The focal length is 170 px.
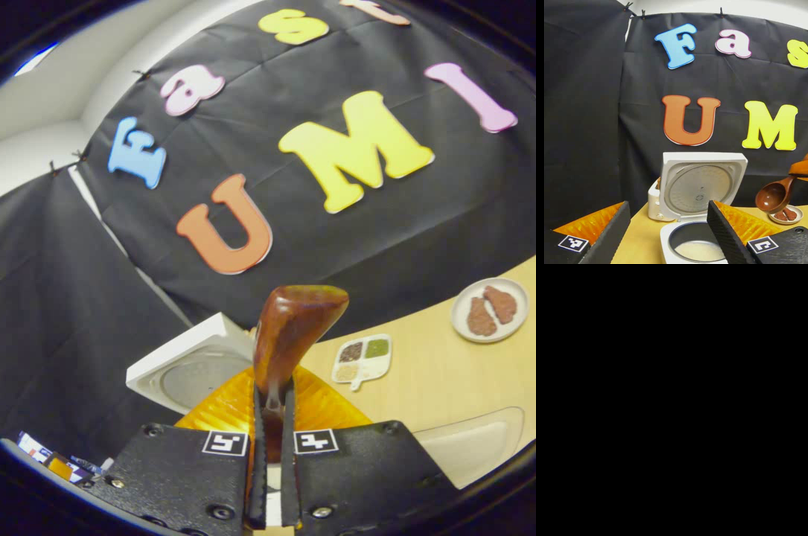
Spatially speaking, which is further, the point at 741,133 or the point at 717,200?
the point at 741,133

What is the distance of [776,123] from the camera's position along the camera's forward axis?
0.790 m

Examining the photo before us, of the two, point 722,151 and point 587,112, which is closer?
point 587,112

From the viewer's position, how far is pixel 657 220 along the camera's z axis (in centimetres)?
59.2

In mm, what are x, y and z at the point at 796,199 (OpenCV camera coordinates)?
(730, 461, 744)

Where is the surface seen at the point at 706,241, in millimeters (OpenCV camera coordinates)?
(92, 381, 405)

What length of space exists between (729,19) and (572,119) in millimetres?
1091

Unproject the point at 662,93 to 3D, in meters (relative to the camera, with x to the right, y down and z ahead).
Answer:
(-0.074, -0.236, 0.884)

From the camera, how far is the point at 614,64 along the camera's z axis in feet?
2.600

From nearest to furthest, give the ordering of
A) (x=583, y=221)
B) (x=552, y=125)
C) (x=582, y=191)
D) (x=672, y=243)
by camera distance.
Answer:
(x=583, y=221) → (x=672, y=243) → (x=552, y=125) → (x=582, y=191)

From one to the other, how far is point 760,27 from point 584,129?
118.7cm

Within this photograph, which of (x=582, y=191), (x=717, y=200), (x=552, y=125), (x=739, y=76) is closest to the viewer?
(x=717, y=200)

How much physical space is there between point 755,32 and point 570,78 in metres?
1.042

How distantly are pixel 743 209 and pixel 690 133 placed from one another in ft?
1.718

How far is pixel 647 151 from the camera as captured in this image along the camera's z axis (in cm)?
88.6

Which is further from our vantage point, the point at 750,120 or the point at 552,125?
the point at 750,120

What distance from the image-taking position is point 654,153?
884 millimetres

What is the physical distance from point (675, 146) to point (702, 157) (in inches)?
20.40

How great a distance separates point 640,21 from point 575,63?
0.594 metres

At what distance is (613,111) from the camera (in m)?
0.829

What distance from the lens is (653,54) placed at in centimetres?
88.0

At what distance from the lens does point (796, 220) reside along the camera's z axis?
19.54 inches

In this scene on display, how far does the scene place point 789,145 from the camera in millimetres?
772
